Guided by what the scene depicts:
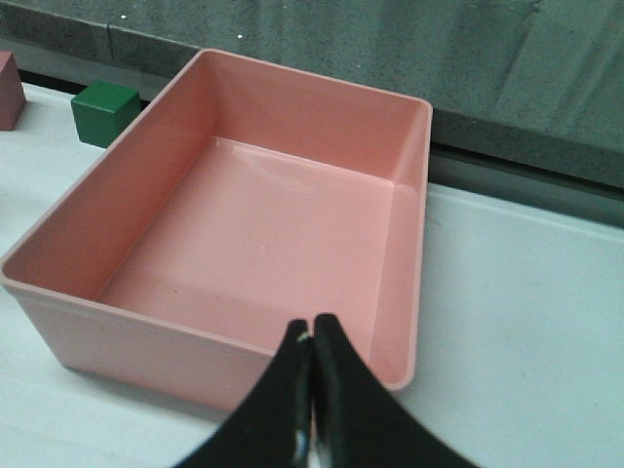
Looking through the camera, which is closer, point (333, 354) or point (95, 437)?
point (333, 354)

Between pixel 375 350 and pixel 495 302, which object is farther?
pixel 495 302

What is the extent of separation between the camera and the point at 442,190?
55.0cm

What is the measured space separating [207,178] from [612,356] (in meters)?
0.41

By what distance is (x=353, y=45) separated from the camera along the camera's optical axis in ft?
1.89

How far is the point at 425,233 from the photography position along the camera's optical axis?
0.49 metres

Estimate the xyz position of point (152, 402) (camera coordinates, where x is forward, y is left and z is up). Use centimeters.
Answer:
(32.8, 10.6, -12.1)

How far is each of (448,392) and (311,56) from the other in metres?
0.37

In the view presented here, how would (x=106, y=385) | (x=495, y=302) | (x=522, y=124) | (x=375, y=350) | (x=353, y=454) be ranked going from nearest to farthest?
(x=353, y=454) < (x=106, y=385) < (x=375, y=350) < (x=495, y=302) < (x=522, y=124)

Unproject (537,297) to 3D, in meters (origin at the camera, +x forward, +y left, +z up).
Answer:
(0.454, -0.214, -0.070)

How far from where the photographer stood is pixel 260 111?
51.9 cm

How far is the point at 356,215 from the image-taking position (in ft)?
1.62

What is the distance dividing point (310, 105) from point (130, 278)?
0.25m

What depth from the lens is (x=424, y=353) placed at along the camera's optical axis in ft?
1.28

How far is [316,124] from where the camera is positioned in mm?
515

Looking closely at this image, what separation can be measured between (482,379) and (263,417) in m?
0.35

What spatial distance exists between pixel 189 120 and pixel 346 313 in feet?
0.81

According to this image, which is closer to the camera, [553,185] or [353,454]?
[353,454]

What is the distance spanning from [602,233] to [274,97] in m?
0.39

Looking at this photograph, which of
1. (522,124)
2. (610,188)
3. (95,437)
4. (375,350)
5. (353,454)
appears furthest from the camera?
(610,188)

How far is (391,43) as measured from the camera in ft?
1.95

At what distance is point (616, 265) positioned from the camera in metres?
0.50

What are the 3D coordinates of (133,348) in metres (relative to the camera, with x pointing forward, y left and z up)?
(0.290, 0.105, -0.075)
